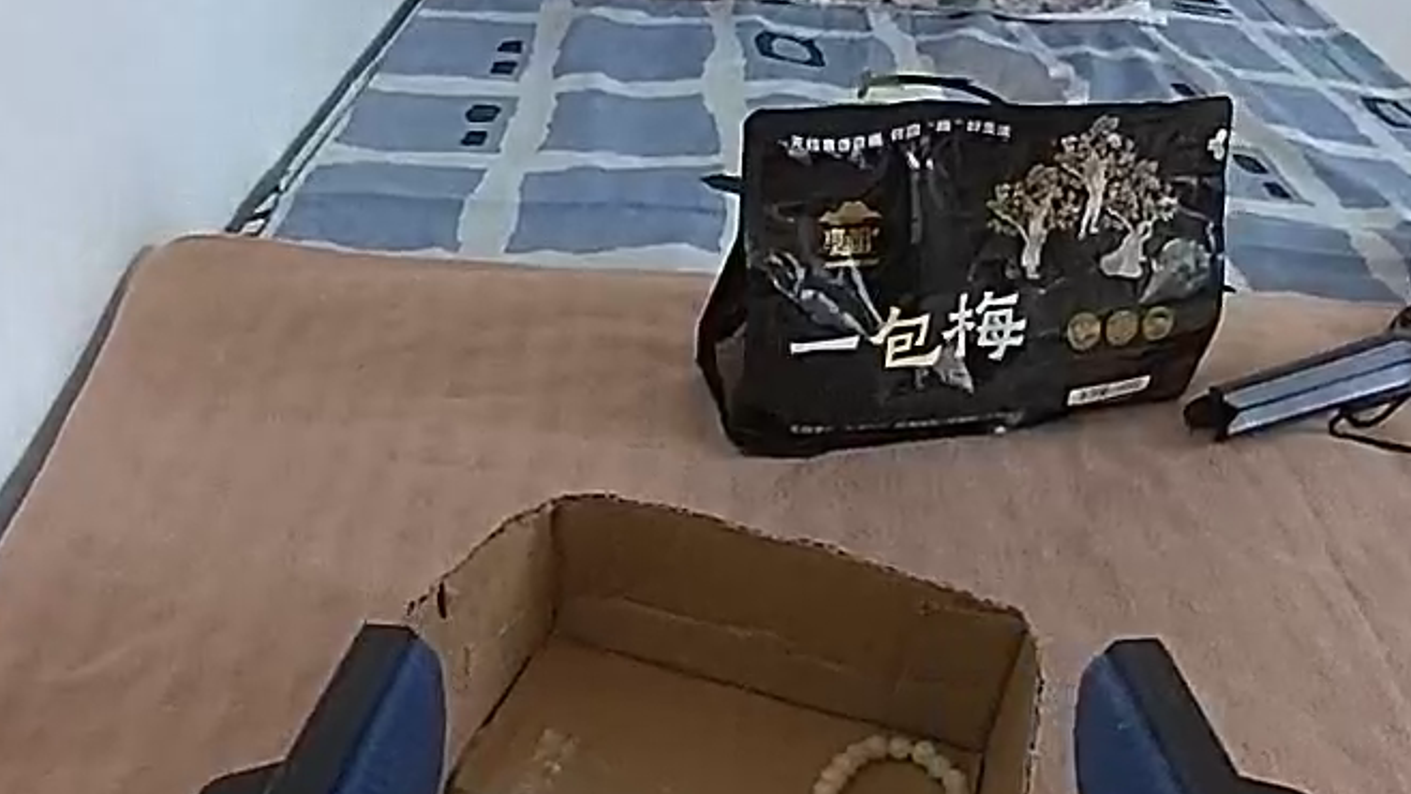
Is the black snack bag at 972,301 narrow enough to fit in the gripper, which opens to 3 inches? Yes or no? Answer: no
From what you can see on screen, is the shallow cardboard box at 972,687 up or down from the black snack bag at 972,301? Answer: down
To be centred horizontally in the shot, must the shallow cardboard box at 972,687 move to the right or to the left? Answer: left
